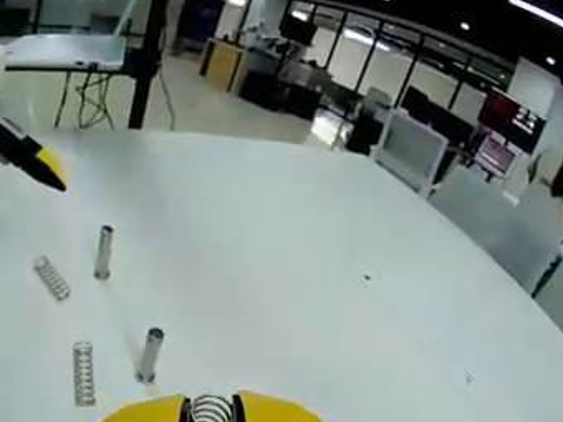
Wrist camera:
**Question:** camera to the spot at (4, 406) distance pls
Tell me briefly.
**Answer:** The spot at (4, 406) is at a depth of 15.7 cm.

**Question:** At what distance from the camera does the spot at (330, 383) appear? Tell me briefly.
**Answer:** Measured from the camera, the spot at (330, 383) is 31.2 cm away.

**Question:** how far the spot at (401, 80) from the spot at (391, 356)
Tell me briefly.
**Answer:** The distance separating the spot at (401, 80) and the spot at (391, 356) is roughly 579.5 cm.

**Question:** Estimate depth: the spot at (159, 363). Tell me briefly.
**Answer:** The spot at (159, 363) appears at a camera distance of 25.6 cm.

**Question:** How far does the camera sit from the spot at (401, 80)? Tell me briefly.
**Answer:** The depth of the spot at (401, 80) is 532.5 cm.

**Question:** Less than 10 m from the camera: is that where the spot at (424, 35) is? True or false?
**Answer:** True

